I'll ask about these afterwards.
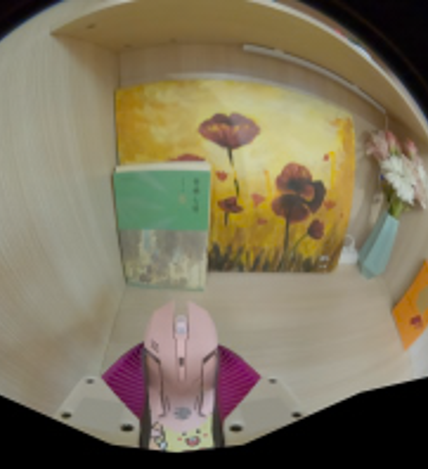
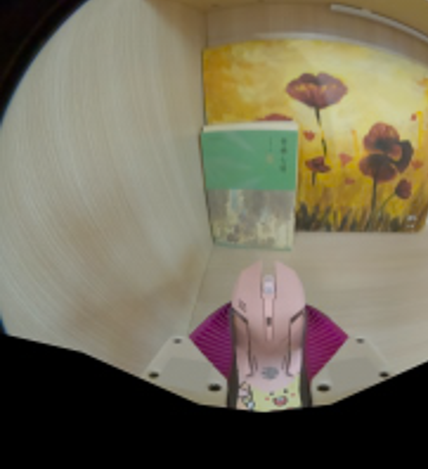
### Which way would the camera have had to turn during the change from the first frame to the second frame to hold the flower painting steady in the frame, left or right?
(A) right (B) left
(A) right

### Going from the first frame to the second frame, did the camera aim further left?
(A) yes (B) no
(A) yes

